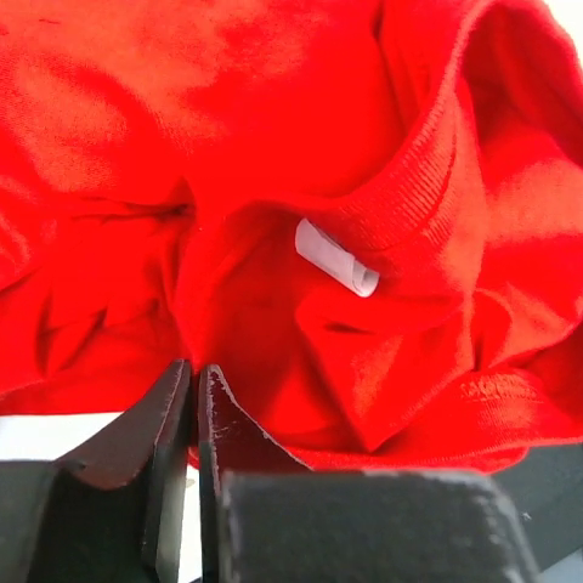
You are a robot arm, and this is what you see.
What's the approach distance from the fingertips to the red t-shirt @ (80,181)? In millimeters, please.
45 millimeters
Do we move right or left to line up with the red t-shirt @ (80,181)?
Left
